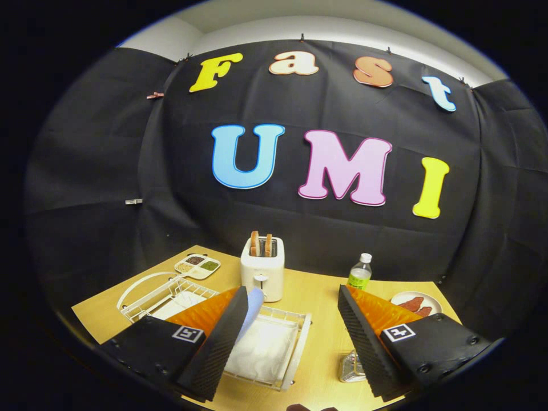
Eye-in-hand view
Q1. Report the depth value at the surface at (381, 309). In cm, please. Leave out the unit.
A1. 8.5

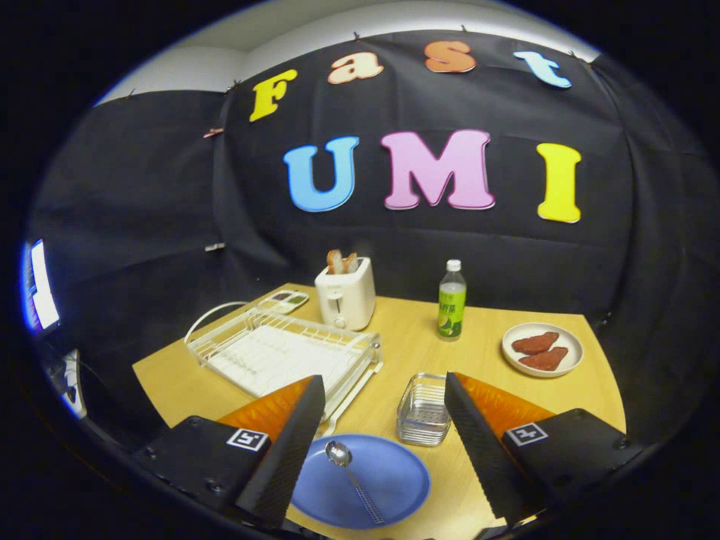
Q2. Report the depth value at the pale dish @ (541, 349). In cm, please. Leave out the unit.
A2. 40.1

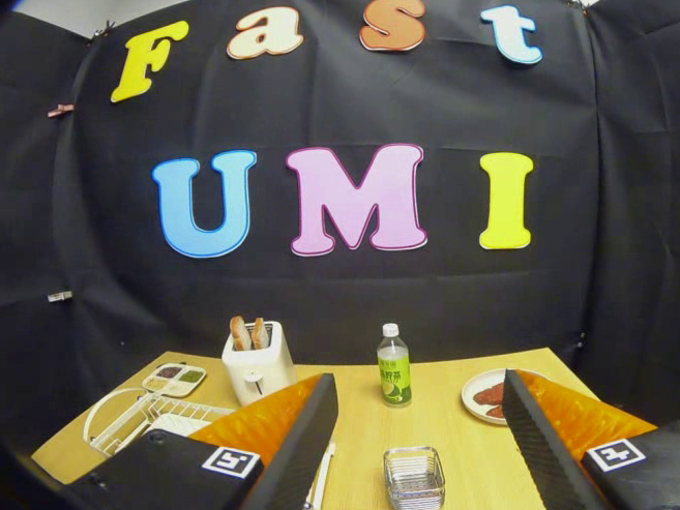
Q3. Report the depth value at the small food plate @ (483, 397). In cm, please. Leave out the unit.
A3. 58.5

